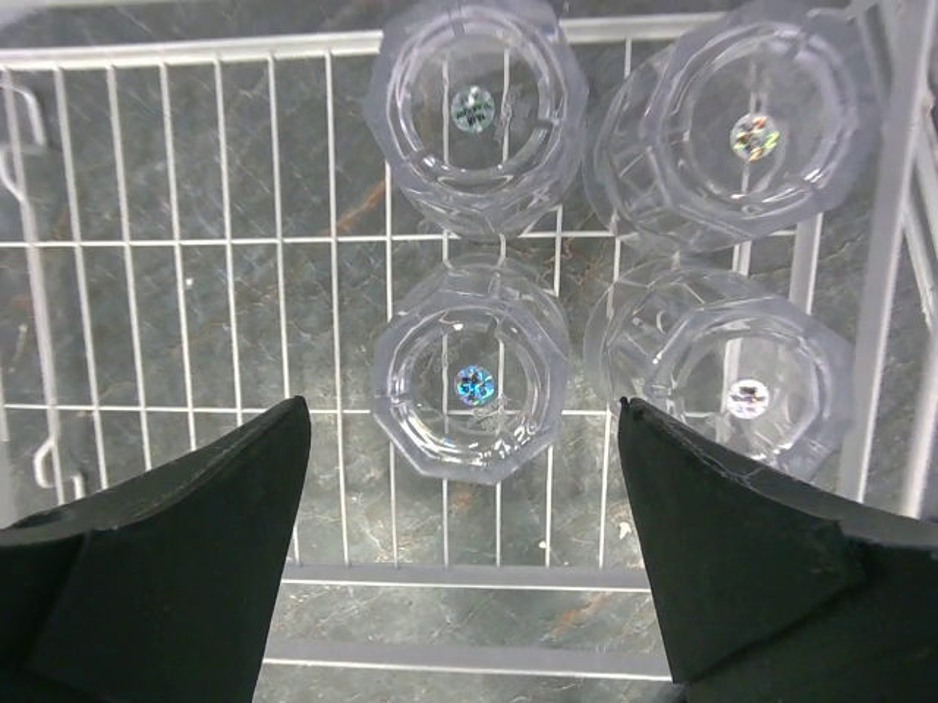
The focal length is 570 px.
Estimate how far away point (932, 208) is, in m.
0.292
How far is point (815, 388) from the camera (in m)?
0.179
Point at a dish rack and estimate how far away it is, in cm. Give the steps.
Pixel: (604, 570)
Edge pixels: (324, 34), (324, 585)
Size in the image = 585 − 34 = 551 px
Real size ≈ 30.6 cm
Distance = focal length × real size / size in the image = 570 × 30.6 / 551 = 31.7 cm
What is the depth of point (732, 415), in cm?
18.5
